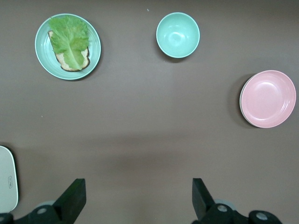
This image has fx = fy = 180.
Relative to the camera, the pink plate located at x=268, y=99 sits at a depth of 63.3 cm.
Seen from the camera, point x=220, y=91 lies at a depth of 62.8 cm.
The camera sees point x=191, y=66 at a depth of 61.4 cm.
The range from the camera to point x=140, y=149 is 63.2 cm.
From point x=285, y=128 to the pink plate located at x=268, y=99 it is 13.6 cm.
In the real scene, point x=171, y=173 and point x=183, y=58 are separated by 40.7 cm, point to point.
The photo places point x=285, y=128 at a depth of 65.8 cm.
